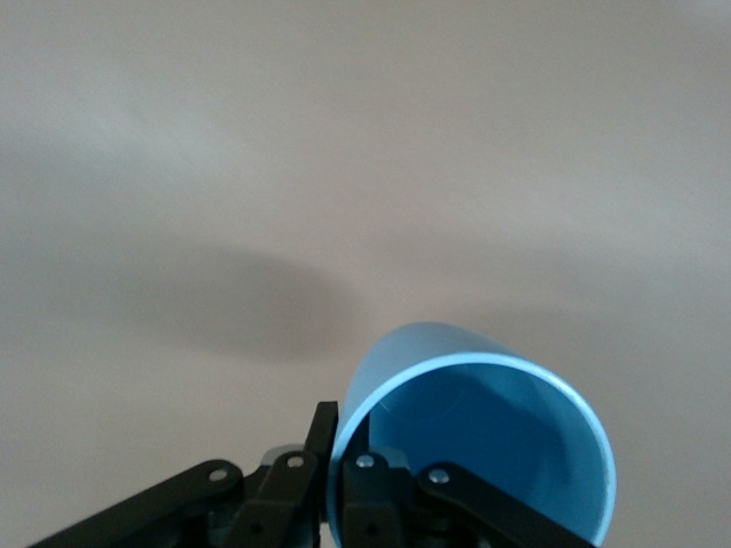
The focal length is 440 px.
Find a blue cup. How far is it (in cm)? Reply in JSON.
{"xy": [448, 394], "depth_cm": 23.4}
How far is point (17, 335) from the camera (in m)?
0.311
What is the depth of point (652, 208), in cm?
31.0
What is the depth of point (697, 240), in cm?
31.4
